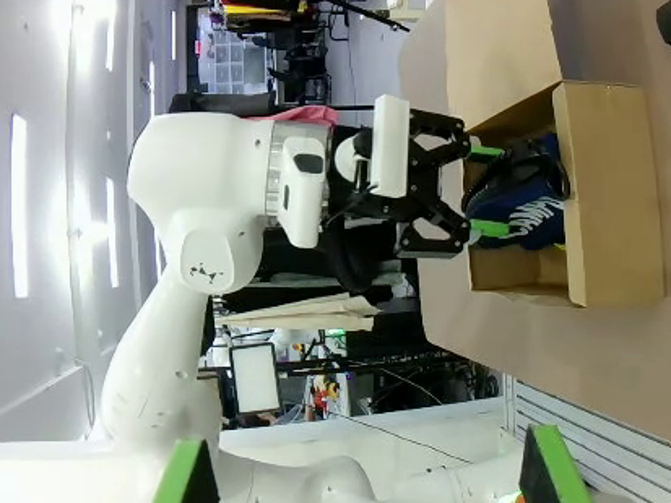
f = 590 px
Query: Which is farther away in this picture, the point at 10,268 or the point at 363,169? Tell me briefly.
Result: The point at 10,268 is further.
Query: Please tell me the depth of the box at 610,198 as seen from the camera. Report lengths in metres. Tell me briefly.
Result: It's about 0.43m away.
Query: How far does the camera sit from the point at 619,221 (metres)? Tell me briefly.
Result: 0.43m, roughly.
Query: How far from the camera would you say the point at 147,12 is (metres)? Tell me briefly.
Result: Approximately 6.04m.
Query: Checking: how far is the point at 91,143 from my camera right now (metres)? Tell me briefly.
Result: 4.85m or so.
Query: Could you check which is nearer to the camera, the point at 80,164 or the point at 569,135? Tell me briefly.
Result: The point at 569,135 sits closer.
Query: Between the box at 610,198 and the point at 147,12, how far is it (metres)? Tell me briefly.
Result: Roughly 6.62m in a straight line.
